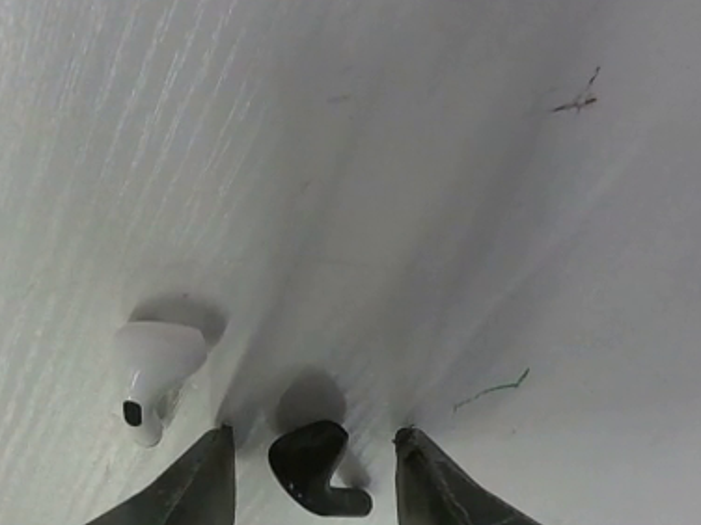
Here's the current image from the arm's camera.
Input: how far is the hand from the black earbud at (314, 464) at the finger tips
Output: ~0.6 cm
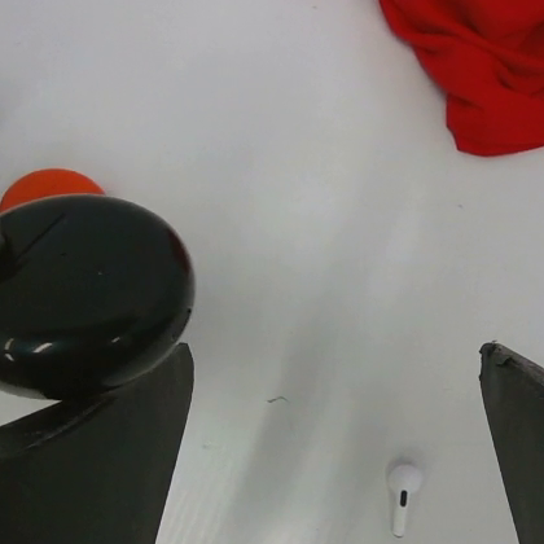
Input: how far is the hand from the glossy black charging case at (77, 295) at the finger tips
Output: ~7.6 cm
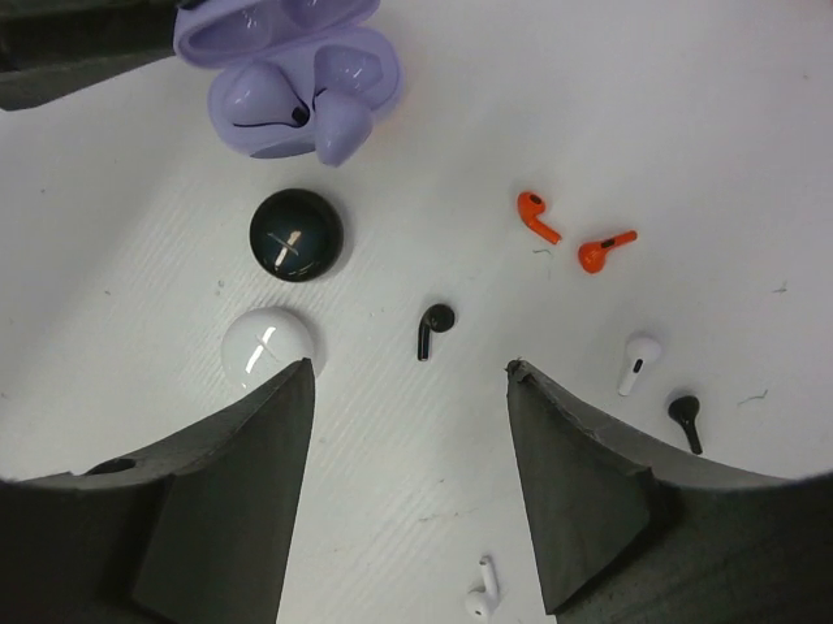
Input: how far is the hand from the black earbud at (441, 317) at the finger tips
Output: ~12.0 cm
